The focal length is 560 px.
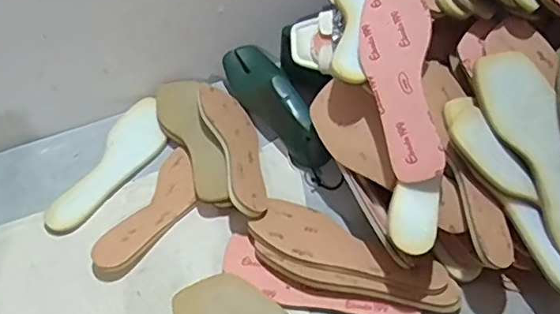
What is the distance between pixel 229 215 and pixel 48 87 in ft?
1.018

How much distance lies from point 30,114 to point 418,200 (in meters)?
0.550

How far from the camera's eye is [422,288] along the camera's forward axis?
0.611 meters

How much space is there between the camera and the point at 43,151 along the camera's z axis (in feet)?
2.697

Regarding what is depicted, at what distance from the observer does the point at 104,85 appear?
0.816 metres

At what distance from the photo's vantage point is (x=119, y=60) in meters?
0.790

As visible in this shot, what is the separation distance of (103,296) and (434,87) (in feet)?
1.485

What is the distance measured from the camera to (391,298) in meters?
0.619

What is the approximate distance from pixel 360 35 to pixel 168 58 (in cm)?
31.7

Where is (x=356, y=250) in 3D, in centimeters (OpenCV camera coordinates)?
(9.0, 10.9, 65.2)

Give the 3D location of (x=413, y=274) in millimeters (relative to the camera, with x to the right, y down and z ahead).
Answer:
(150, 131, 620)

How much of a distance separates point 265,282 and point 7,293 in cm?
30.3

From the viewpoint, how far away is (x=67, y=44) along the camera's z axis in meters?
0.756

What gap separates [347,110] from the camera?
2.217ft

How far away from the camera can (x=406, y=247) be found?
0.572 m

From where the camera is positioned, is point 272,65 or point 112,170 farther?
point 272,65

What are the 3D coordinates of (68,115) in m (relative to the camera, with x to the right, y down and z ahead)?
(-0.303, -0.060, 0.832)

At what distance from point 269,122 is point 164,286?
0.260m

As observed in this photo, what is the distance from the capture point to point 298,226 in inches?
26.70

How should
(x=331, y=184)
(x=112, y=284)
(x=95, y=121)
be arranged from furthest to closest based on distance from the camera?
(x=95, y=121) → (x=331, y=184) → (x=112, y=284)

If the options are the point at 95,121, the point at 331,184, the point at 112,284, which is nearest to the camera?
the point at 112,284

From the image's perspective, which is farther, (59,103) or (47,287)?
(59,103)
